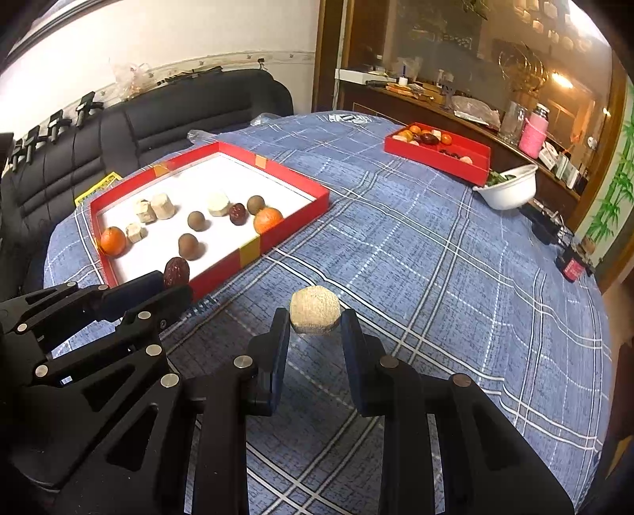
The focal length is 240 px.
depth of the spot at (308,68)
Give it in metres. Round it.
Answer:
approx. 1.29 m
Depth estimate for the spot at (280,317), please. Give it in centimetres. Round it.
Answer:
approx. 11 cm
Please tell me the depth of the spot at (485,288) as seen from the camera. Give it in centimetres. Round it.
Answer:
approx. 24 cm
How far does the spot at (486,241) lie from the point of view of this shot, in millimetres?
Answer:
approx. 286 mm
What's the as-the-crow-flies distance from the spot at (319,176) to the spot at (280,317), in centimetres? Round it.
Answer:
approx. 30 cm
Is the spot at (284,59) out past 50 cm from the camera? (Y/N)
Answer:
Y
